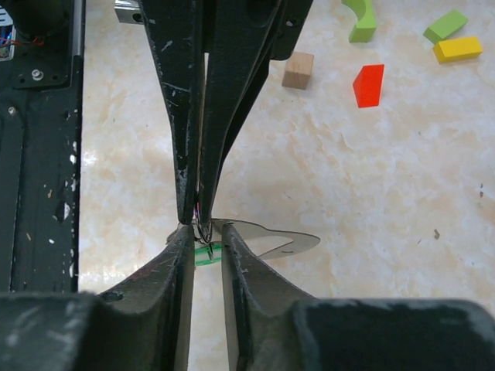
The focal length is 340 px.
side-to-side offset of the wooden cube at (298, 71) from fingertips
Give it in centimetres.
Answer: 10 cm right
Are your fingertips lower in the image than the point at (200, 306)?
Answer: no
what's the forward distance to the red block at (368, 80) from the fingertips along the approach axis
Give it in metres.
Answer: 0.26 m
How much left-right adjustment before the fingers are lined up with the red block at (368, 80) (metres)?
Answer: 0.18 m right
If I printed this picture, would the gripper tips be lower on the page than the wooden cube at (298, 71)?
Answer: yes
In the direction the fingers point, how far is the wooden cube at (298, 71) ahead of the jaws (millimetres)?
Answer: 271 mm
